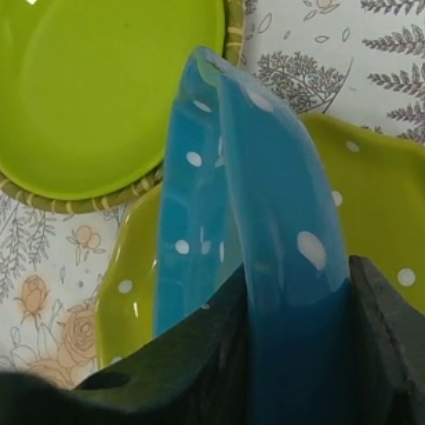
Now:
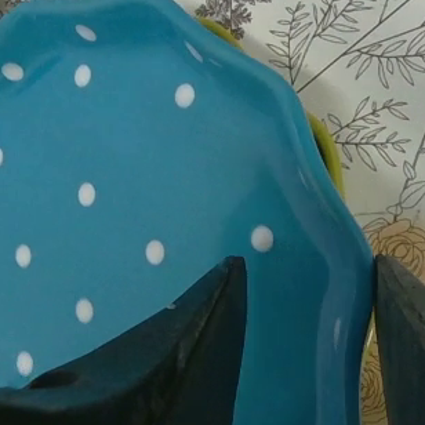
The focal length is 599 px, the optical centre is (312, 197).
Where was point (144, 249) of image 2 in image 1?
hidden
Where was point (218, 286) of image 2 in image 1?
on the gripper
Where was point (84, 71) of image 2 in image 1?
hidden
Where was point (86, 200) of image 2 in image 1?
hidden
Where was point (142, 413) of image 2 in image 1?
on the gripper
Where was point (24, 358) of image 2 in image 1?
hidden
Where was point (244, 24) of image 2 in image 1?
out of view
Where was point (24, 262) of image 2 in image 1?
hidden
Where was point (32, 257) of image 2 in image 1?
hidden
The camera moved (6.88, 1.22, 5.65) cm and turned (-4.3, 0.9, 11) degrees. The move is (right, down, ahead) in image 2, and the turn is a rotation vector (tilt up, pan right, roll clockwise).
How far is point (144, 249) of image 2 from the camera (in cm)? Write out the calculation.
Same point in image 1: hidden, so can't triangulate
Depth by eye ≈ 18.7 cm
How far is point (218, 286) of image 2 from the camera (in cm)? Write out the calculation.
Same point in image 1: it moves with the camera, so can't triangulate
Depth by eye ≈ 12.0 cm
